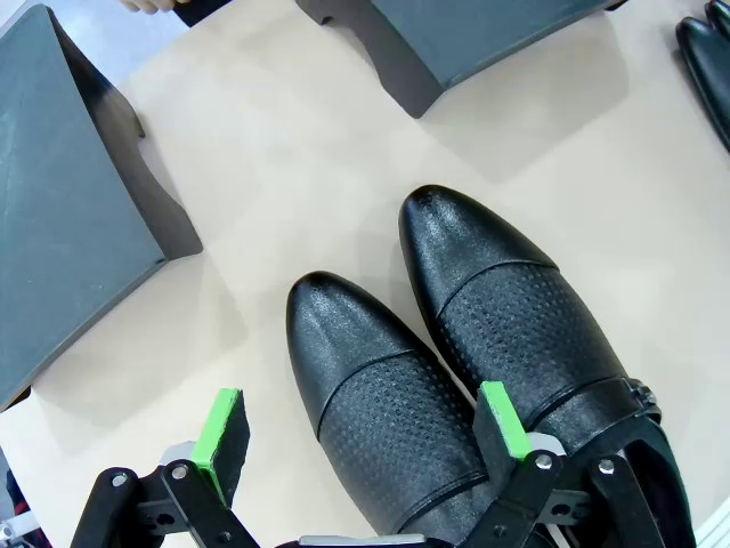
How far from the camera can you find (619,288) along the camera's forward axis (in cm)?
24.0

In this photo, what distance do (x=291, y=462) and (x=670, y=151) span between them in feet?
1.173

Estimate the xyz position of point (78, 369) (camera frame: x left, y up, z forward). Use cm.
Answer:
(22.8, -7.1, 27.0)

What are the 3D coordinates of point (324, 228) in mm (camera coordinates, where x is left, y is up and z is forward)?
(25, 33, 264)

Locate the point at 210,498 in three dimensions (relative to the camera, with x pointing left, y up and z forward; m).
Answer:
(0.035, -0.050, 0.081)

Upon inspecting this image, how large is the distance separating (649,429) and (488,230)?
13.1 centimetres

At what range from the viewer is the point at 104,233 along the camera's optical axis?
201 millimetres

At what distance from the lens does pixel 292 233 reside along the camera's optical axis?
0.266 m

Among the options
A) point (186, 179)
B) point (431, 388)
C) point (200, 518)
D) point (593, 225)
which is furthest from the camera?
point (186, 179)

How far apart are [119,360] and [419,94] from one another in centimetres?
28.0

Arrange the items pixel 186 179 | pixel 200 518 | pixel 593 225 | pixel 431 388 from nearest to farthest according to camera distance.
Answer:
pixel 200 518, pixel 431 388, pixel 593 225, pixel 186 179

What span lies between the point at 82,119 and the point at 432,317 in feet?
0.784

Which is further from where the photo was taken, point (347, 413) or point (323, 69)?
point (323, 69)

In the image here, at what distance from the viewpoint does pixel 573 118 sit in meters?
0.257

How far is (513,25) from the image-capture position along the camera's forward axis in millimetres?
202

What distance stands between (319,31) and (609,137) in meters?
0.237

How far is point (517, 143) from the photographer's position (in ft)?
0.849

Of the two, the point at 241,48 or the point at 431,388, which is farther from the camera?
the point at 241,48

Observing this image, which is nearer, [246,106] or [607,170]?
[607,170]

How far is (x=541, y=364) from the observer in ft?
0.567

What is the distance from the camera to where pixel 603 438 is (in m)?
0.142

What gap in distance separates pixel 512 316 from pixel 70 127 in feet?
0.904

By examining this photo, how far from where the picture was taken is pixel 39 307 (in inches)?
7.81
